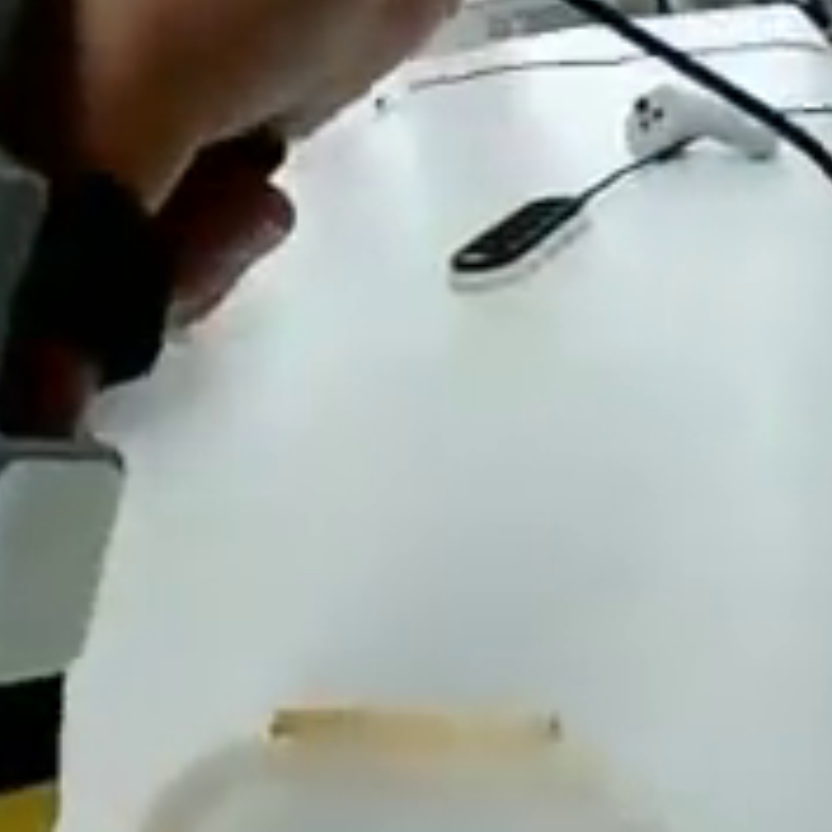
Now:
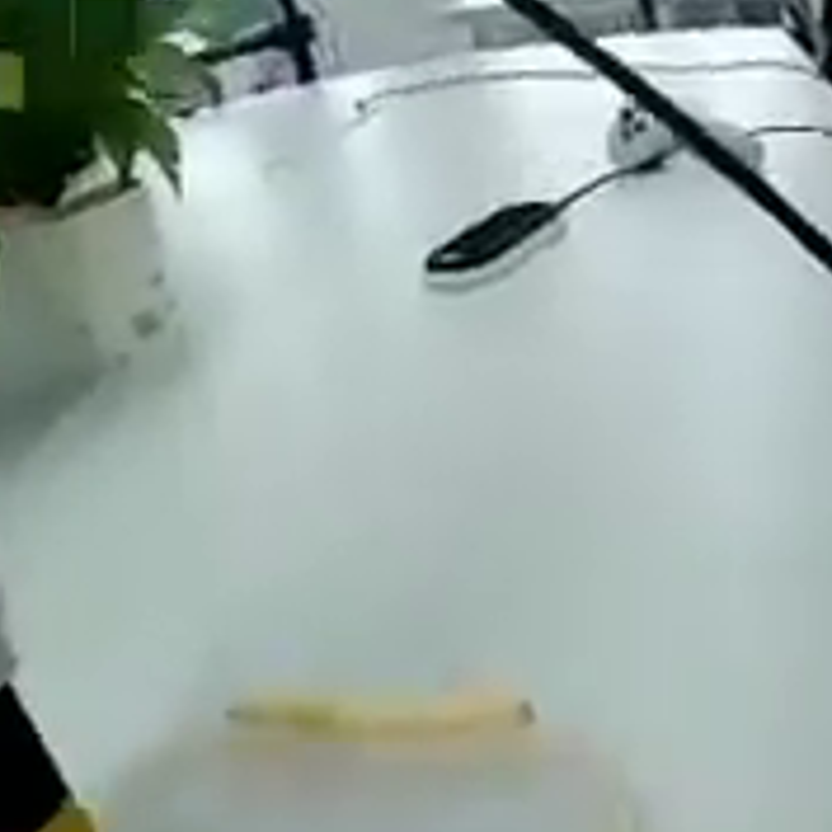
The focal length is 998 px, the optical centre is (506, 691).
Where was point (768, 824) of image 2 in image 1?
[795, 828]
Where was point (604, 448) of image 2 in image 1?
[627, 449]
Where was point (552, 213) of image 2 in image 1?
[575, 208]
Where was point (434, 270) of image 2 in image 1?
[460, 269]
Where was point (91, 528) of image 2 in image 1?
[122, 546]
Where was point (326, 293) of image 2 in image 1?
[347, 298]
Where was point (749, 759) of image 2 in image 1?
[776, 762]
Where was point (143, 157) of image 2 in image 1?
hidden
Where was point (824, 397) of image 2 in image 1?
out of view
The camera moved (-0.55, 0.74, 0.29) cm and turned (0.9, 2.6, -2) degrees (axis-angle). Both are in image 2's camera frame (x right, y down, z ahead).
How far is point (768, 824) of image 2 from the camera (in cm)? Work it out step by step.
In image 1: (795, 828)
Lens distortion: too large to triangulate
Depth ≈ 24.7 cm
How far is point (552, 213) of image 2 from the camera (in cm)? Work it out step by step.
In image 1: (575, 208)
Lens distortion: too large to triangulate
Depth ≈ 60.4 cm
